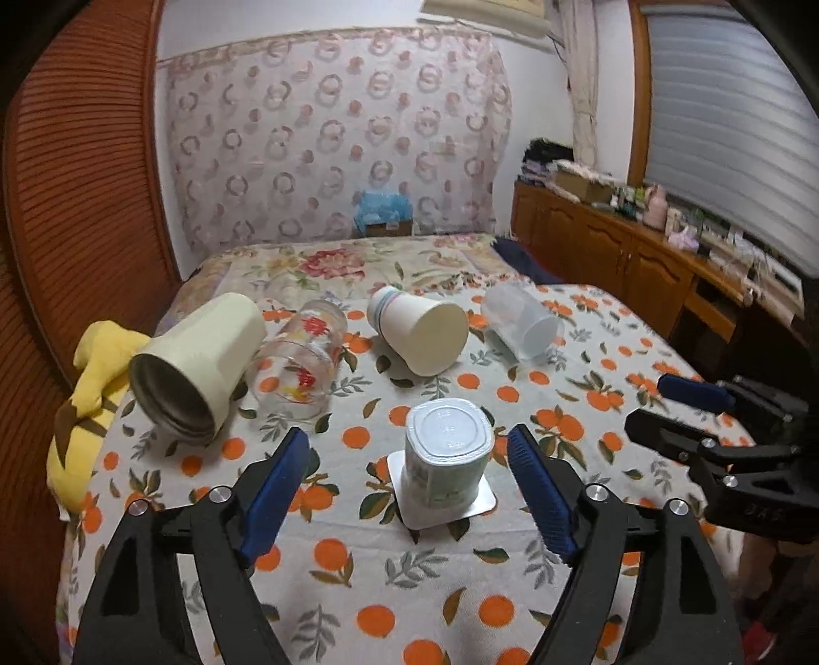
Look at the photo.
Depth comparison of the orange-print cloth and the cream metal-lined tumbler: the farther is the cream metal-lined tumbler.
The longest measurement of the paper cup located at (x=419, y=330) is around 9.8 centimetres.
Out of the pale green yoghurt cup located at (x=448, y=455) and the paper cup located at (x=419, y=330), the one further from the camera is the paper cup.
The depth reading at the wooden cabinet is 114.1 centimetres.
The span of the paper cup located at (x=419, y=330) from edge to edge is 5.8 centimetres.
